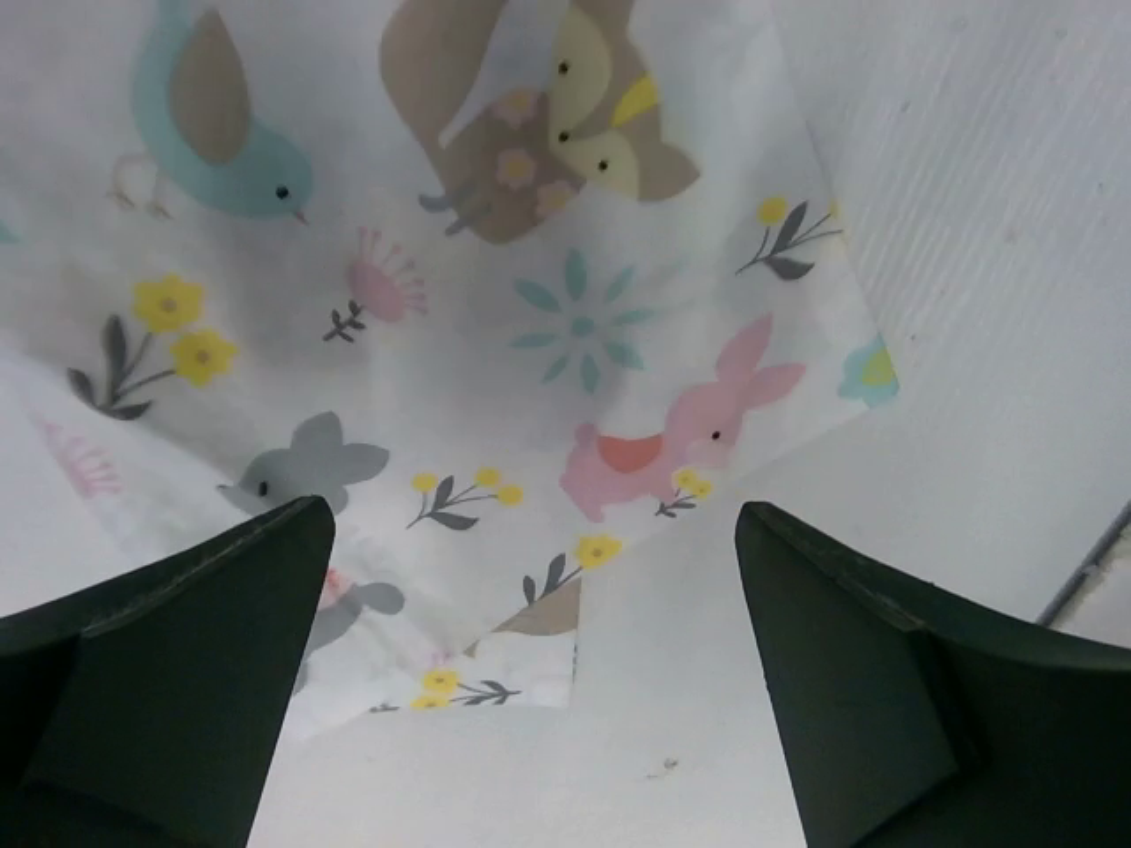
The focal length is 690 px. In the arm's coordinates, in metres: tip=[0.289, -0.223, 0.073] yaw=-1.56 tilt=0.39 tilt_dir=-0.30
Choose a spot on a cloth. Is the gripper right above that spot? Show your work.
Cloth: at (485, 274)
Spot straight below the gripper: (515, 401)
Error right in the image ≈ -0.007 m
Error up in the image ≈ 0.037 m
Image right, in the arm's axes = (cos(yaw), sin(yaw)) = (cos(-1.56), sin(-1.56)) = (0.011, -1.000)
Image up, in the arm's axes = (-sin(yaw), cos(yaw)) = (1.000, 0.011)
Move = error right × image right + error up × image up = -0.007 × (0.011, -1.000) + 0.037 × (1.000, 0.011) = (0.037, 0.007) m
New position = tip + move = (0.289, -0.223) + (0.037, 0.007) = (0.326, -0.216) m
Length of the move = √(0.037² + 0.007²) = 0.038 m
Lined up (within 0.02 m)? 0.038 ≥ 0.02, so no
